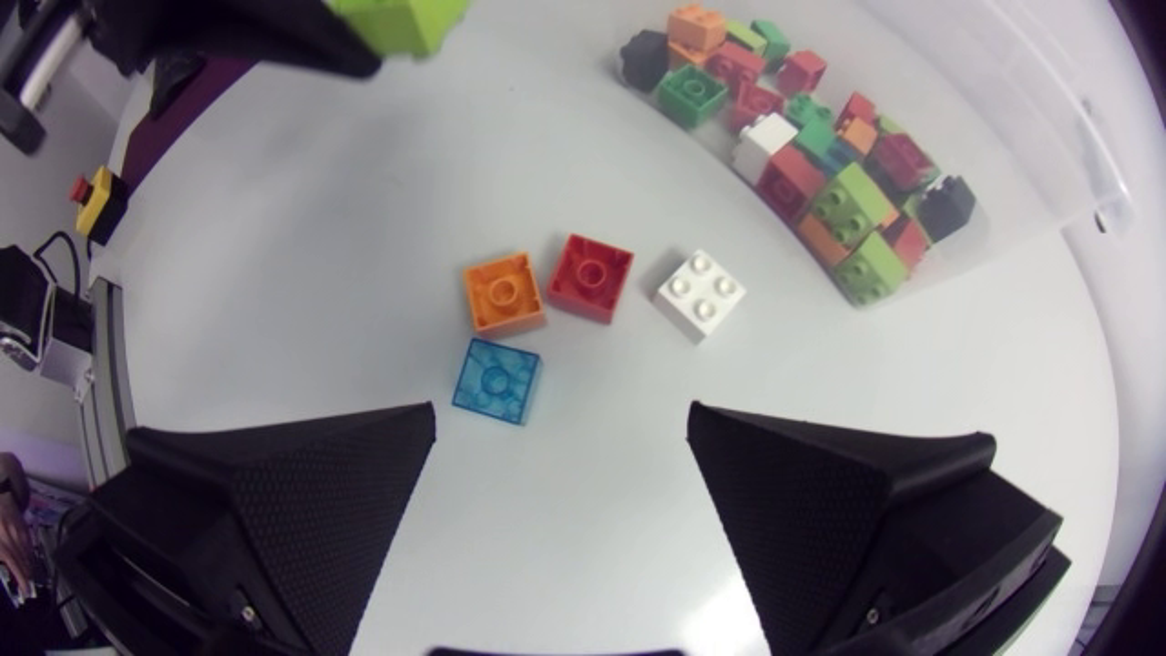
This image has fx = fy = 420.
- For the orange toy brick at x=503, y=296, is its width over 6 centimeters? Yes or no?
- no
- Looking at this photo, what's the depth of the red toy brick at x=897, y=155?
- 11.6 centimeters
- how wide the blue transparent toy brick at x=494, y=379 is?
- 3.2 centimeters
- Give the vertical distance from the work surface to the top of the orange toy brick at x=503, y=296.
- 2.2 centimeters
